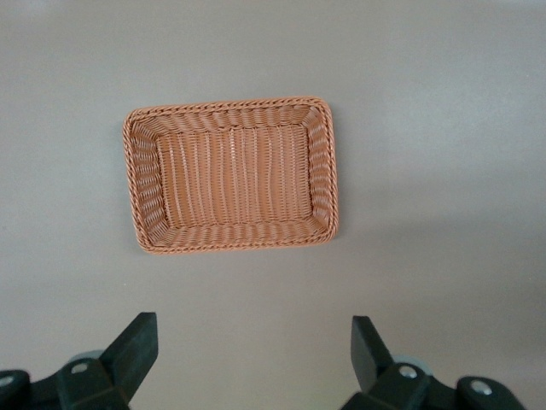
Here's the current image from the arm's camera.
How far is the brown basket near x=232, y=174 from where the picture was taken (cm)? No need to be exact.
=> Depth: 60 centimetres.
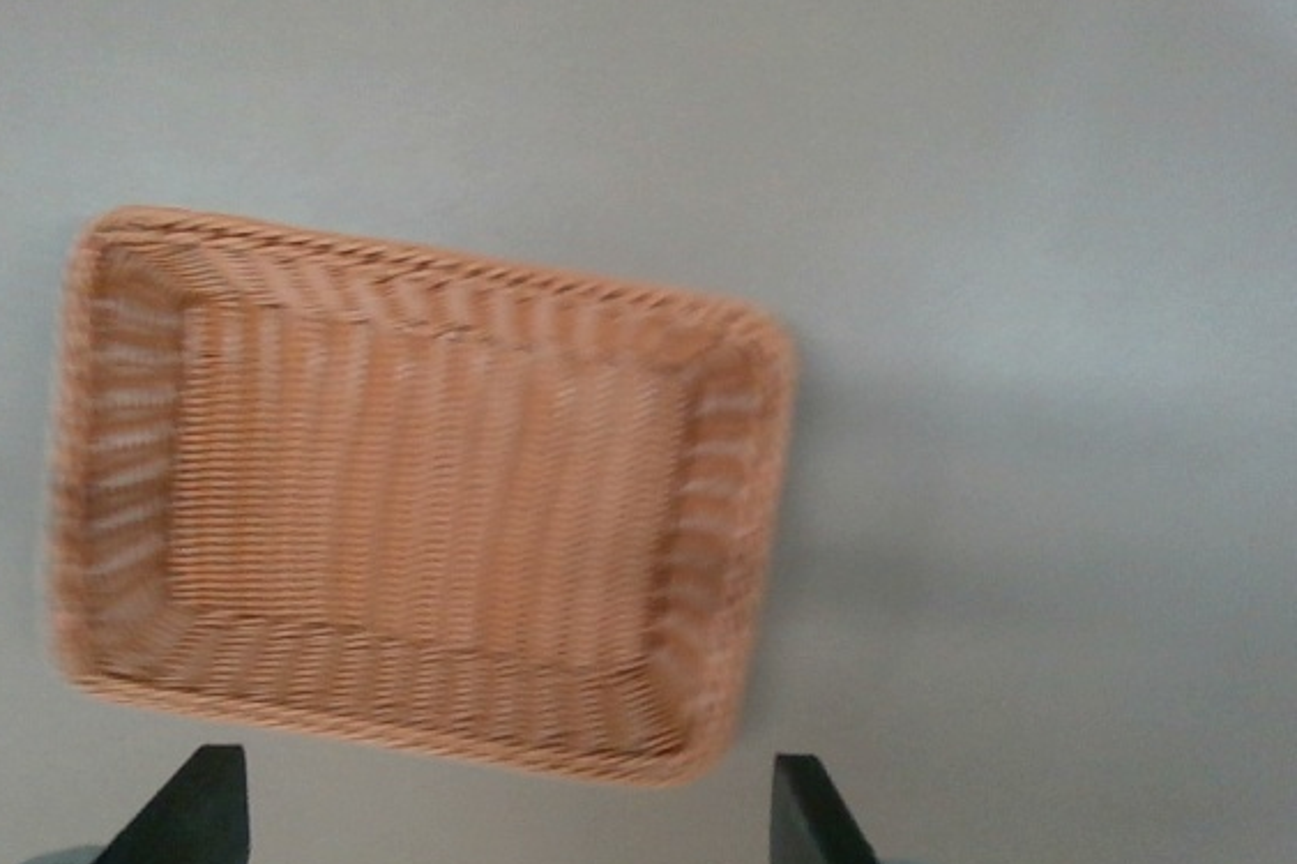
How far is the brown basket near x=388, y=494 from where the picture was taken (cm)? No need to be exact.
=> Depth: 49 centimetres.
